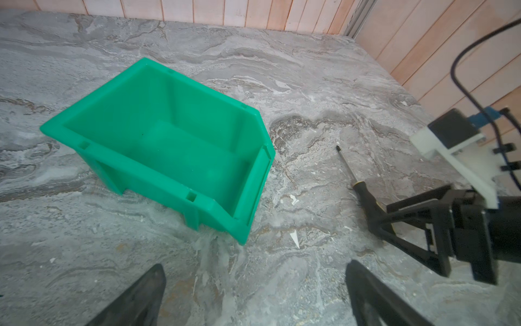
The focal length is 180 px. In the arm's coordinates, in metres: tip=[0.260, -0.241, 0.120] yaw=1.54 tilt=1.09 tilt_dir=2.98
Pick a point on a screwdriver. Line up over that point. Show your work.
Screwdriver: pixel (373, 211)
Going straight down, the gripper lands at: (230, 284)
Offset right in the picture ~ 0.191 m
Offset up in the picture ~ 0.083 m
Picture right, in the arm's axes = (cos(yaw), sin(yaw)) = (cos(1.54), sin(1.54)) = (0.031, 1.000)
Picture up, in the arm's axes = (-sin(yaw), cos(yaw)) = (-1.000, 0.031)
Move = offset right * picture right + offset up * picture up = 0.191 * (0.031, 1.000) + 0.083 * (-1.000, 0.031) = (-0.077, 0.194) m
Target = tip + move = (0.260, -0.241) + (-0.077, 0.194) = (0.183, -0.047) m
Distance to move = sqrt((-0.077)**2 + 0.194**2) = 0.209 m
Already lined up (within 0.02 m)? 0.209 >= 0.02, so no
